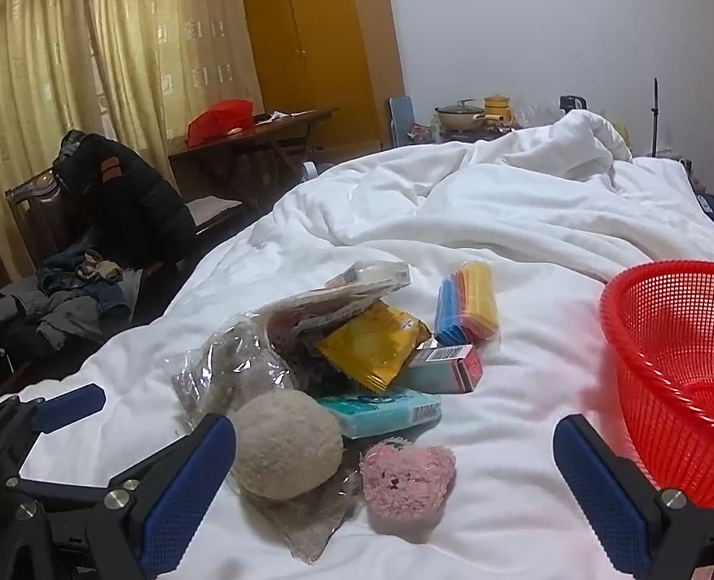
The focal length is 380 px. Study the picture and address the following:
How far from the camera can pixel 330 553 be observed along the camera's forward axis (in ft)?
0.580

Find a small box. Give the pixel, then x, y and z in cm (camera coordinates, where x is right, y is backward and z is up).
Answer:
[448,370], at (6.5, -26.2, -5.8)

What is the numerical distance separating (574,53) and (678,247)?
2084 mm

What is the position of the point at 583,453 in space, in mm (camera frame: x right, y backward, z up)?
(60, -81, -44)

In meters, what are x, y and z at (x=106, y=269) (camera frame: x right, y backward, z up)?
(-0.903, -1.144, 0.081)

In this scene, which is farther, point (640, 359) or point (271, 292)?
point (271, 292)

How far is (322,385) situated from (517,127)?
2105 millimetres

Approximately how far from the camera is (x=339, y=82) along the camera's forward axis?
2102 millimetres

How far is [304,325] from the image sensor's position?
0.289 meters

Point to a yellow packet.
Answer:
(374, 344)

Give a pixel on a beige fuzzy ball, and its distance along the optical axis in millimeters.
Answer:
(288, 446), 188 millimeters

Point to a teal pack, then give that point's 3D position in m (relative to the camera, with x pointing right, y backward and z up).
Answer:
[383, 413], at (0.016, -0.225, -0.076)

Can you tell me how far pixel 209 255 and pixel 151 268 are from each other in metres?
0.542

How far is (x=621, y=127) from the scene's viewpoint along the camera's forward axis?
1.524 metres

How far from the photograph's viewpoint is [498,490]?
7.24 inches

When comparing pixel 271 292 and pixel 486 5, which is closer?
pixel 271 292

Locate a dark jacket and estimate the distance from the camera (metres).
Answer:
(121, 199), 1.141 metres

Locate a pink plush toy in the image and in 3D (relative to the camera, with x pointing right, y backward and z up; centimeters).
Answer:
(408, 471), at (2.7, -19.3, -10.2)

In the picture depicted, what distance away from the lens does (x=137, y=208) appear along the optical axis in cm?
118.2

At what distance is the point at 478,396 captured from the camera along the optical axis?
25.1cm

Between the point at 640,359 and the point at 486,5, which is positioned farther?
the point at 486,5

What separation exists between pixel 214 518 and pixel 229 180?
233.6 centimetres

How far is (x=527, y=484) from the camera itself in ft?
0.597
